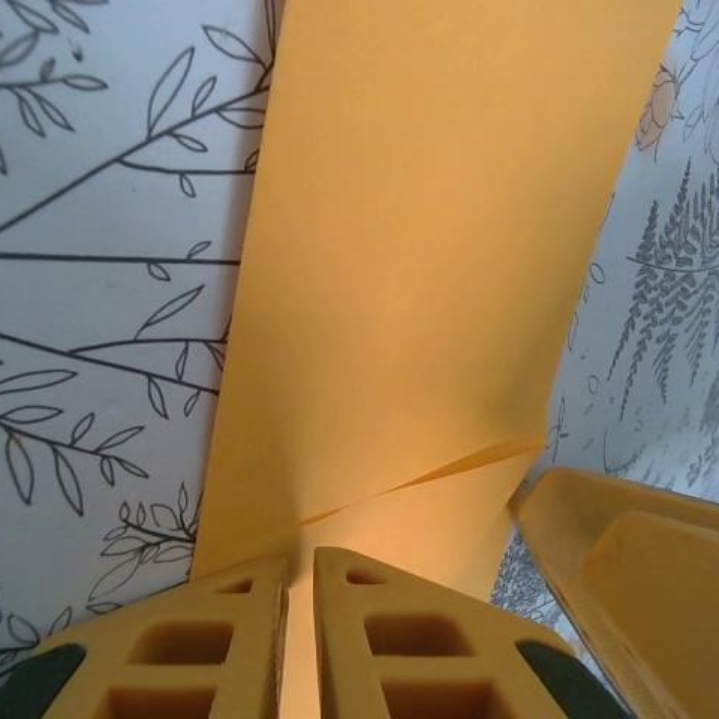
<question>Along the gripper's forward direction, how far do the fingertips have left to the paper near (447, 143)? Reply in plain English.</question>
<answer>Roughly 2.1 cm ahead of the tips.</answer>
<question>What lateral offset do the fingertips have to make up to be aligned with the paper near (447, 143)? Reply in plain English.</question>
<answer>My estimate is 2.1 cm to the right.</answer>
